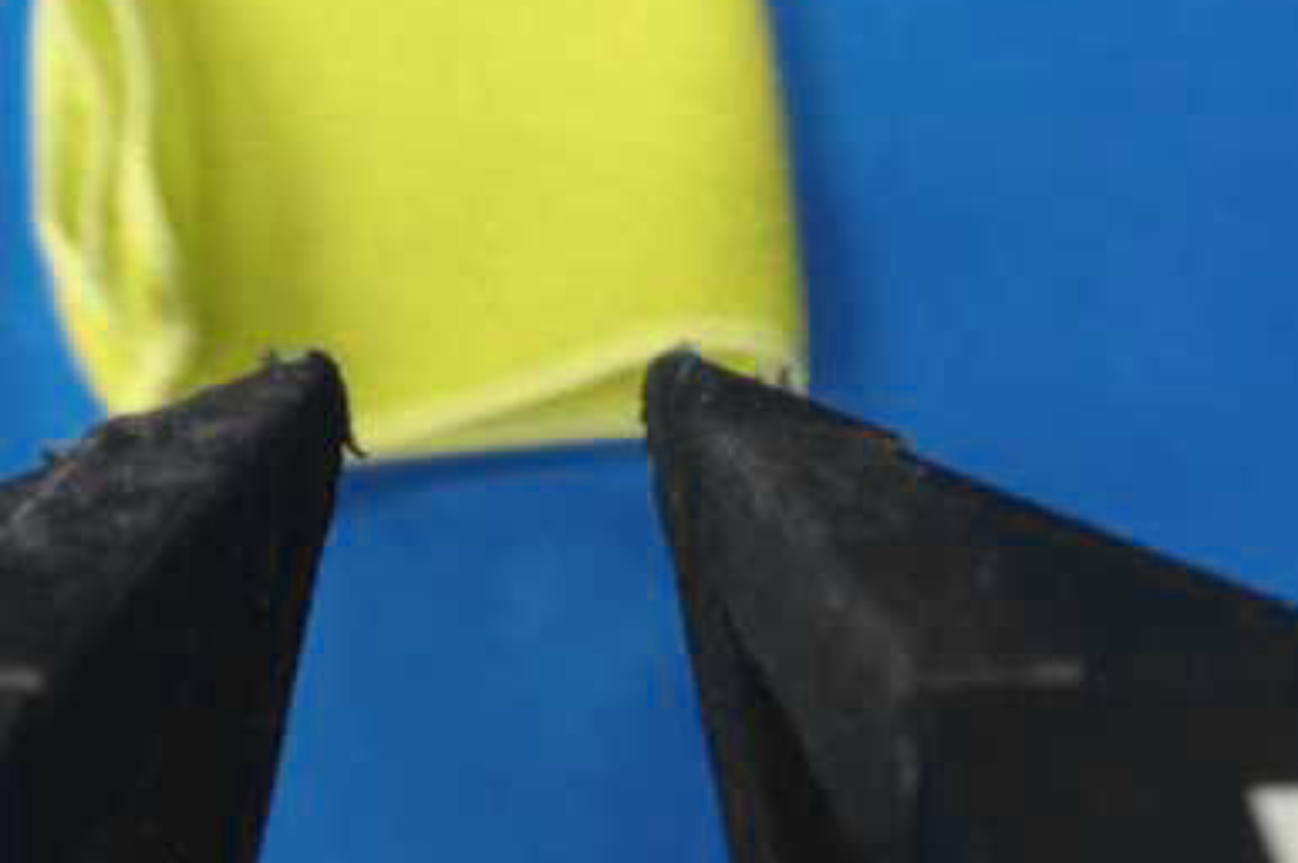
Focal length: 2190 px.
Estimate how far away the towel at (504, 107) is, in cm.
40.9
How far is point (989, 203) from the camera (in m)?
0.401
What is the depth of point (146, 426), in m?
0.127
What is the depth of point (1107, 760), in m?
0.081
